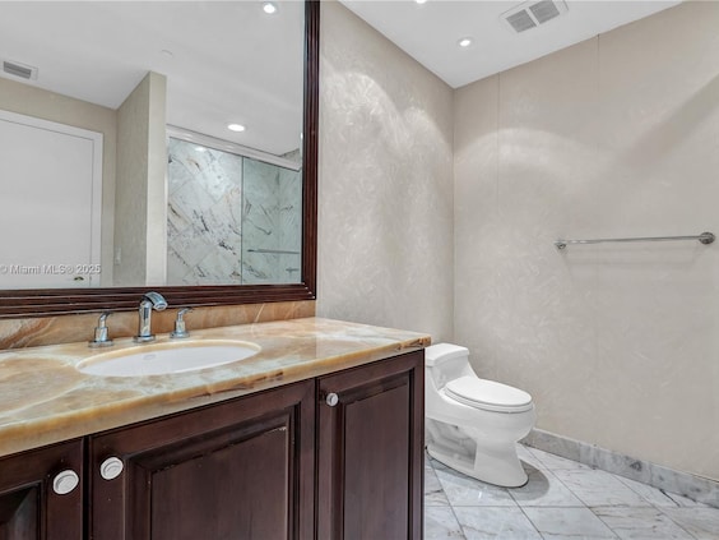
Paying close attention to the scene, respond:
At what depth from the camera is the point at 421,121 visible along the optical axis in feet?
7.62

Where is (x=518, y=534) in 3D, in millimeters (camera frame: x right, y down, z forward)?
(637, 1066, 1542)

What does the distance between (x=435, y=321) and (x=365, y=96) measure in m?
1.39

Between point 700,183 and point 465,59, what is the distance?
4.47 ft

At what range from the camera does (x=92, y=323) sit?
106 cm

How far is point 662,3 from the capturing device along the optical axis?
185 centimetres

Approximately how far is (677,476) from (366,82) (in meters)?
2.45

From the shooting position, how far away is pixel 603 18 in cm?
195

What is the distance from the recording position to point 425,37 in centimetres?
207

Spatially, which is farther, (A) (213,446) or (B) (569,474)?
(B) (569,474)

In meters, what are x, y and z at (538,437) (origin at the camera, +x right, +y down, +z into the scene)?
(1.06, 0.99, 2.27)

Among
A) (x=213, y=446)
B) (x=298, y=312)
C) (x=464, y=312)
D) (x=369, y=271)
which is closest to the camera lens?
(x=213, y=446)

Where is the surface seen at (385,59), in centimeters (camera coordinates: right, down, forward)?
(14, -115, 206)

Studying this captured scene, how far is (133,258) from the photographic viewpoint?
1.14 meters

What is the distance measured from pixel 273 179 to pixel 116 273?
692 millimetres

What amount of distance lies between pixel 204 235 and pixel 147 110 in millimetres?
437

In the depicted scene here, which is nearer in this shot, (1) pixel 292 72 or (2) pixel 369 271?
(1) pixel 292 72

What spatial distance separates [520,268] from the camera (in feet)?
7.66

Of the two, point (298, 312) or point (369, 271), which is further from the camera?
point (369, 271)

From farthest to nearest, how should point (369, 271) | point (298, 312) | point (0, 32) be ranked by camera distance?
1. point (369, 271)
2. point (298, 312)
3. point (0, 32)

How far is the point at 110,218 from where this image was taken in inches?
42.8

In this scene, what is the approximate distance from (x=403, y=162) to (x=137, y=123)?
1.40 metres

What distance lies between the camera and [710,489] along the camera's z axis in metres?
1.77
